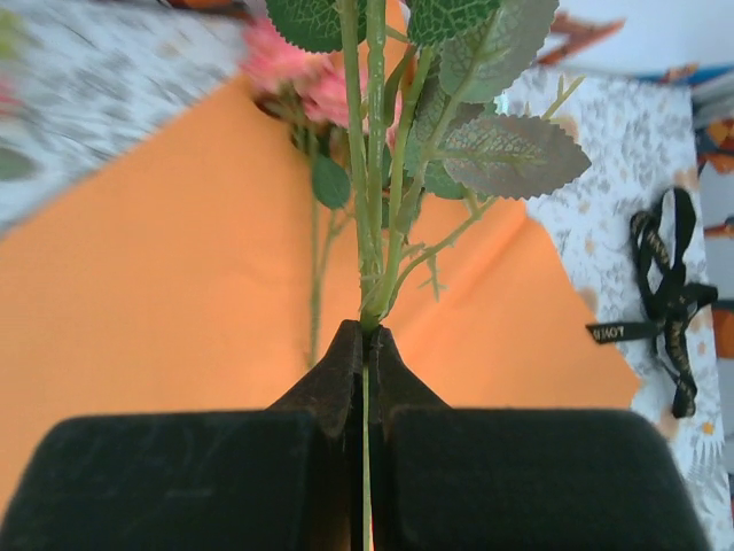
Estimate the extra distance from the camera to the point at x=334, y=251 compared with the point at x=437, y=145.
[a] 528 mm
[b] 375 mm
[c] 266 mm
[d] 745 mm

[c] 266 mm

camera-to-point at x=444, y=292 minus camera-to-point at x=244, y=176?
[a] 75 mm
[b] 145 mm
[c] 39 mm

[a] 75 mm

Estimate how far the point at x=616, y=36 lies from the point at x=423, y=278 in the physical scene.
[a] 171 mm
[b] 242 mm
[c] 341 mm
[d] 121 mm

[c] 341 mm

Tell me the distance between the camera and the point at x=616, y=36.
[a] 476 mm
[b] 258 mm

[a] 476 mm

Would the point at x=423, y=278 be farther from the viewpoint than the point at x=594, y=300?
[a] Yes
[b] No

[b] No

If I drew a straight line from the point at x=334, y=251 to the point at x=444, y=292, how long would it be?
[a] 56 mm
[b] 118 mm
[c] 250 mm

[b] 118 mm

